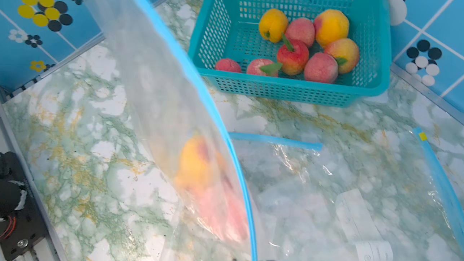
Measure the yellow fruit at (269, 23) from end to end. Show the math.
Real span ≈ 5.9 cm
Endpoints: (260, 19), (285, 30)
Apparent span = √((285 − 260)² + (30 − 19)²) = 27 px
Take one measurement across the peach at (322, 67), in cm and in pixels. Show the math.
Real span ≈ 5.8 cm
Endpoints: (305, 65), (337, 69)
Apparent span = √((337 − 305)² + (69 − 65)²) = 32 px
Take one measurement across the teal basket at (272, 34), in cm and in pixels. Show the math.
Real span ≈ 35.2 cm
Endpoints: (195, 27), (390, 45)
Apparent span = √((390 − 195)² + (45 − 27)²) = 196 px
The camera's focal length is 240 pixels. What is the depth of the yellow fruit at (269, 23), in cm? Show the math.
Distance = focal length × real span ÷ apparent span = 240 × 5.9 ÷ 27 = 52.4 cm
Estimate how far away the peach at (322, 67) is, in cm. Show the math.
Distance = focal length × real span ÷ apparent span = 240 × 5.8 ÷ 32 = 43.5 cm
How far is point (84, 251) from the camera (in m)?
0.411
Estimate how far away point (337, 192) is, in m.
0.433
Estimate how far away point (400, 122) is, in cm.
47.9
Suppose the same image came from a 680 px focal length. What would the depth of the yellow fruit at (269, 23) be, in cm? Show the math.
Distance = focal length × real span ÷ apparent span = 680 × 5.9 ÷ 27 = 148.6 cm
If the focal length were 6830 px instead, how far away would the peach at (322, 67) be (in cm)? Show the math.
Distance = focal length × real span ÷ apparent span = 6830 × 5.8 ÷ 32 = 1237.9 cm
